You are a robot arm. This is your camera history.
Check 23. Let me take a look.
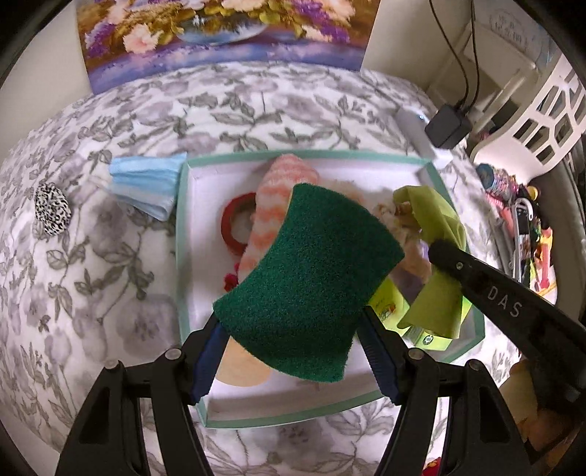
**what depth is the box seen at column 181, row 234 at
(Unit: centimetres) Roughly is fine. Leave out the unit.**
17

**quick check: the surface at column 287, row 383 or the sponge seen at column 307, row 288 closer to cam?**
sponge seen at column 307, row 288

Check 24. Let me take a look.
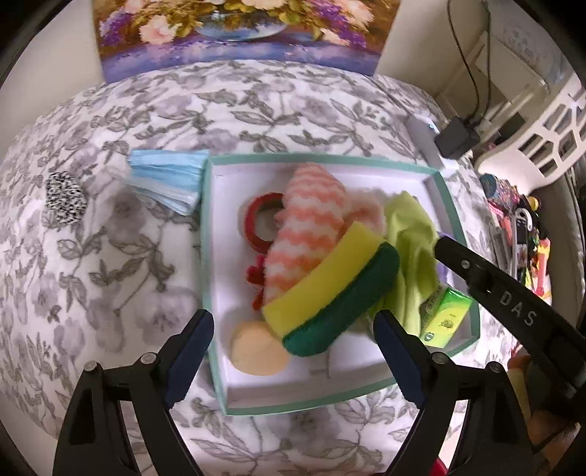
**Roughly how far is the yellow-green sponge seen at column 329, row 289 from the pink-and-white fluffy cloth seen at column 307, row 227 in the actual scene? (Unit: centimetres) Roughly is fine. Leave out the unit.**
5

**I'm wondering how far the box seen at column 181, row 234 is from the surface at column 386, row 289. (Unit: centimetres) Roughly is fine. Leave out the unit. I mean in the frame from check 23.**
18

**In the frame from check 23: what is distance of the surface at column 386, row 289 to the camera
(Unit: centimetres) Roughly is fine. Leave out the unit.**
18

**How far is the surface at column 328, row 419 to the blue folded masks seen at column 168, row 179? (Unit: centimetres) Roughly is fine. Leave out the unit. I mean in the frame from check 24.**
28

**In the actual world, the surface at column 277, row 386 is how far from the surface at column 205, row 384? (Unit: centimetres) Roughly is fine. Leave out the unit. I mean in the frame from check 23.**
11

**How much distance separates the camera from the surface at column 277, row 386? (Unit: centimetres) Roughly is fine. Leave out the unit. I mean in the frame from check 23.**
16

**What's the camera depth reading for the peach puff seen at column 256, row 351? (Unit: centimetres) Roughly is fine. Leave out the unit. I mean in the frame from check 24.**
16

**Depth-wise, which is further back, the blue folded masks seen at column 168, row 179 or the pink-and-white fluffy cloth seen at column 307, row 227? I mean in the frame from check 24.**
blue folded masks

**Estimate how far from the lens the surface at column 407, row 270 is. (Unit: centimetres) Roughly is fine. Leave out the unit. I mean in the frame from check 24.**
18

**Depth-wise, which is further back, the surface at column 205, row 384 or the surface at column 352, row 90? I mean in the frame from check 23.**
surface at column 352, row 90

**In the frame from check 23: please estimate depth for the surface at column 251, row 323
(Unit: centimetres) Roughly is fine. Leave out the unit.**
10

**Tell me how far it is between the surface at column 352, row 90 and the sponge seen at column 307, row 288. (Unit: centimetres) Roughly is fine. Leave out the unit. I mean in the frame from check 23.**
38

